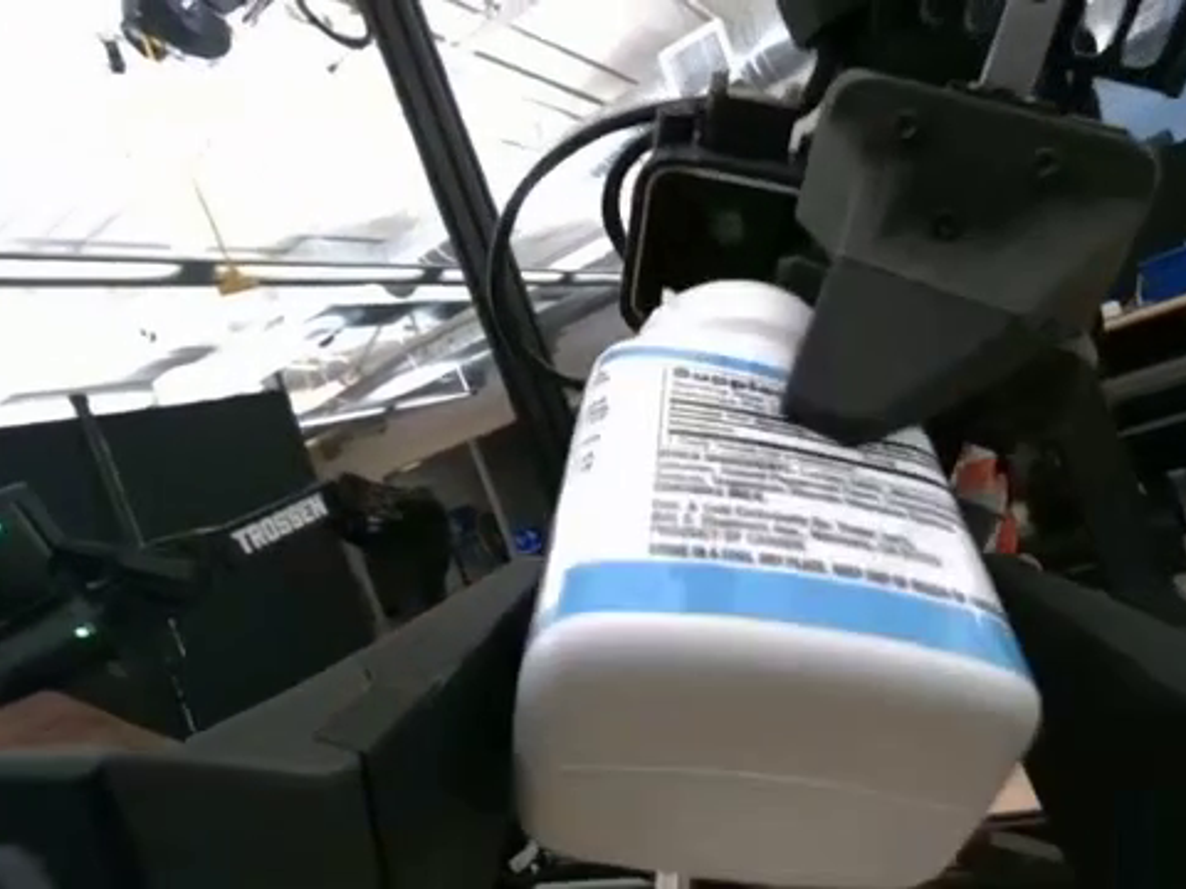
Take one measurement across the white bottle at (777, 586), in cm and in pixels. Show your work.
Real span: about 4.8 cm
Edges: (552, 552), (1004, 622)
Span in pixels = sqrt((1004 - 552)^2 + (622 - 552)^2) = 457 px
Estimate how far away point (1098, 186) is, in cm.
13.3
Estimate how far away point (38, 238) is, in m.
3.152
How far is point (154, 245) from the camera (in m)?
3.427
